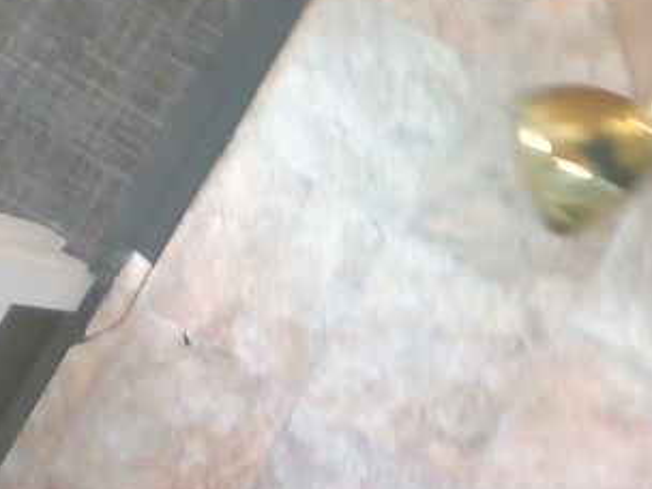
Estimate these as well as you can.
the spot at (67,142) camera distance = 1.4 meters
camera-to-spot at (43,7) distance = 1.4 meters
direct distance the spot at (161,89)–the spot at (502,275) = 0.4 meters
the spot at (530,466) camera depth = 1.3 meters
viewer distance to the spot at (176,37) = 1.4 meters
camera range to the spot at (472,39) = 1.3 meters
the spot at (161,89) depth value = 1.4 meters
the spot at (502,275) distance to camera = 1.3 meters
